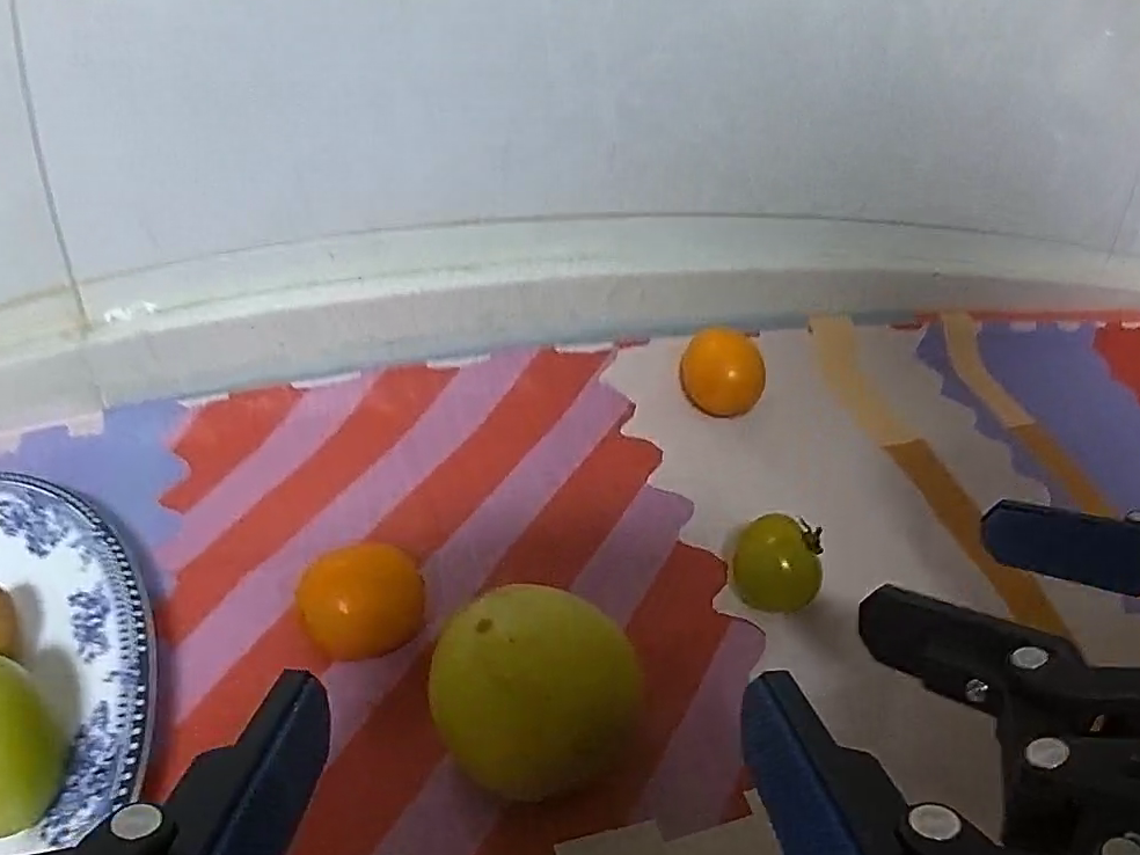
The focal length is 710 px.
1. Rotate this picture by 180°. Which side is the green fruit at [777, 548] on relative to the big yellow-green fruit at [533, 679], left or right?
Left
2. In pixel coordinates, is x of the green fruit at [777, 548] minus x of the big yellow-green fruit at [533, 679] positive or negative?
Positive
